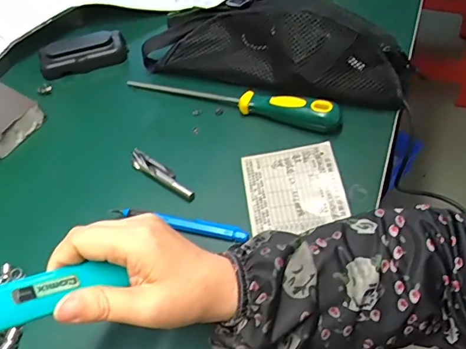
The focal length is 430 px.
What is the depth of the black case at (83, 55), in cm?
53.1
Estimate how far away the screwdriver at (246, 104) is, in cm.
46.7
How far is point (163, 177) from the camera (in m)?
0.417
